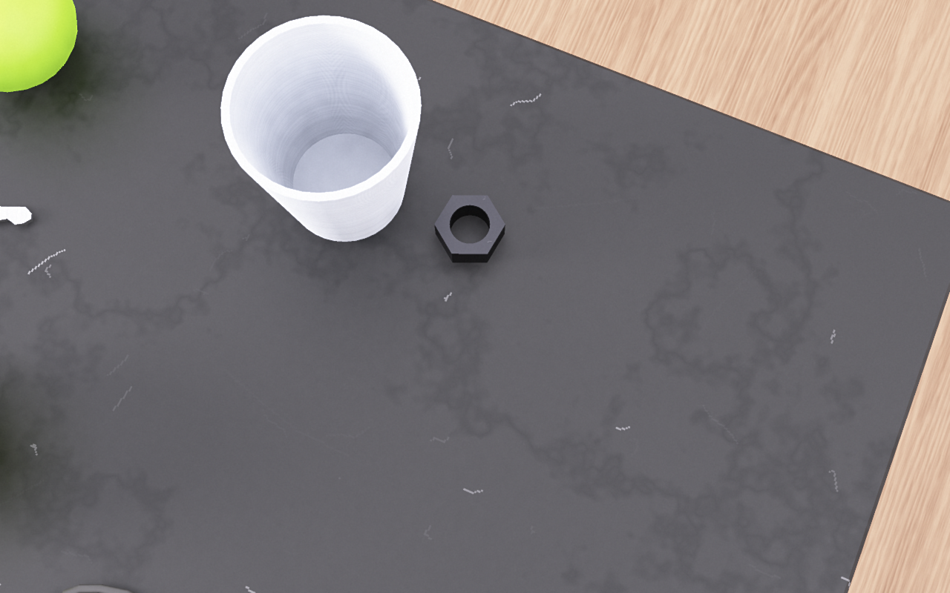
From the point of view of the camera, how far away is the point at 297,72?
0.457 meters

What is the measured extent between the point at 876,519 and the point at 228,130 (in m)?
0.980

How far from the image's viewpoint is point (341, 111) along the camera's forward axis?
491mm

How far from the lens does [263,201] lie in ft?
1.654

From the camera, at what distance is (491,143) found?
51.1cm

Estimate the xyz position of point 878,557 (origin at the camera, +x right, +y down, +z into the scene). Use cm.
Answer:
(41.4, 26.8, 120.0)

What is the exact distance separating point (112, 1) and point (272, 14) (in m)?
0.073

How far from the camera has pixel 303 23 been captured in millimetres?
433

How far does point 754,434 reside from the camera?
0.478 metres

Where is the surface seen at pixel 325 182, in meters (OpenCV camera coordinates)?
(-0.064, -0.049, 0.502)

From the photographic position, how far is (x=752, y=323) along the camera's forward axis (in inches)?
19.29

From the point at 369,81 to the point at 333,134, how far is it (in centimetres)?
5.0

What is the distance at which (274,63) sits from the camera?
444 millimetres

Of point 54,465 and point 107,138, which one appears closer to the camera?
point 54,465

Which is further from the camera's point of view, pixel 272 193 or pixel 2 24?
pixel 2 24

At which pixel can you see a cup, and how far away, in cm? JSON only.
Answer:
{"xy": [325, 123], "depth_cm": 49.7}

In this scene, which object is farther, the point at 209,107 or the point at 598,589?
the point at 209,107

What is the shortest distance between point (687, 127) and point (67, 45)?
0.880 ft
